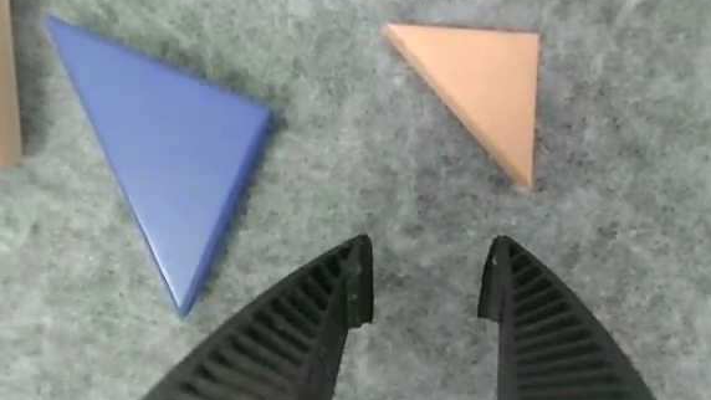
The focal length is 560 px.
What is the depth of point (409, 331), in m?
0.131
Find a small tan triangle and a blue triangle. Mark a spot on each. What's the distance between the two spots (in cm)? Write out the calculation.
Small tan triangle: pixel (479, 90), depth ≈ 12.2 cm
Blue triangle: pixel (169, 147), depth ≈ 11.5 cm
Difference in the image plane ≈ 6.5 cm
Depth difference = 12.2 - 11.5 = 0.7 cm
Total distance = sqrt(difference in the image plane^2 + depth difference^2) = sqrt(6.5^2 + 0.7^2) = 6.5 cm
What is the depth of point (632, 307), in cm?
13.9
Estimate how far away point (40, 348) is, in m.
0.122
